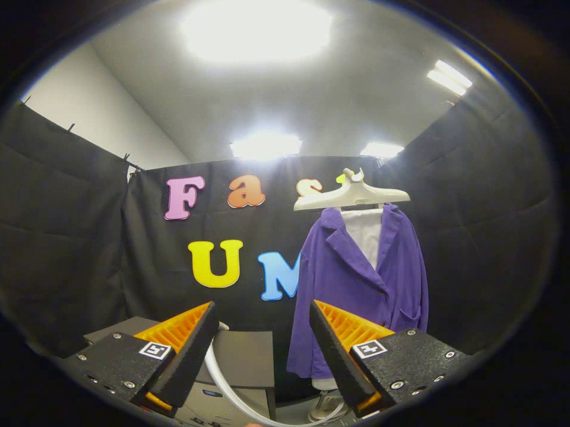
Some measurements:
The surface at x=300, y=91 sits 184.6 cm from the camera.
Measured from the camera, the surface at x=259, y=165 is 124.2 cm away.
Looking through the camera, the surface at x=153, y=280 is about 84.7 cm away.
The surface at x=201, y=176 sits 114.0 cm from the camera.
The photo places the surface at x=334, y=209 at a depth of 53.1 cm.
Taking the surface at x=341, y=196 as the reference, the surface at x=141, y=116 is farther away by 83.4 cm.
